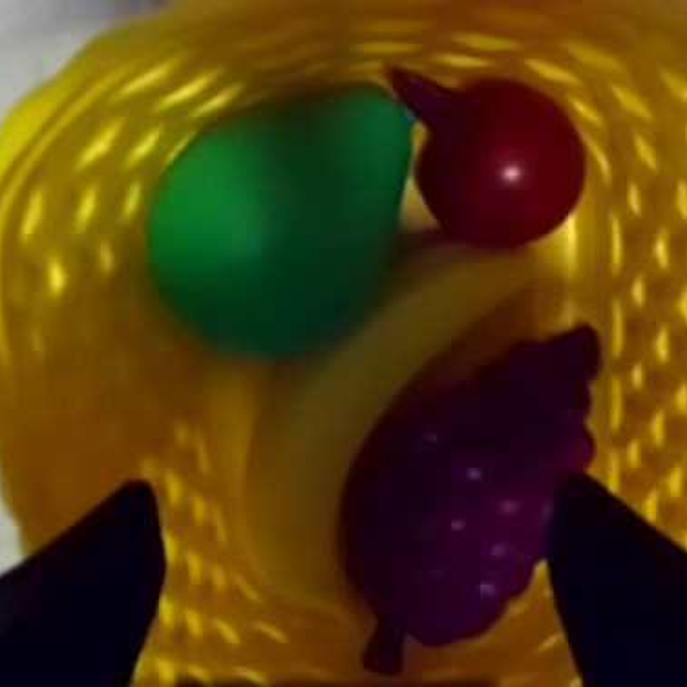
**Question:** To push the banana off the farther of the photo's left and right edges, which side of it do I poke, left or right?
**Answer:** right

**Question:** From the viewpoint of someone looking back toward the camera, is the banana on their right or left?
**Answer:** left

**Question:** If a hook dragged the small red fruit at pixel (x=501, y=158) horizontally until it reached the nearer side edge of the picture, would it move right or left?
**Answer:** right

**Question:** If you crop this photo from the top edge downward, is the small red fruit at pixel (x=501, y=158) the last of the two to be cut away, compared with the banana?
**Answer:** no

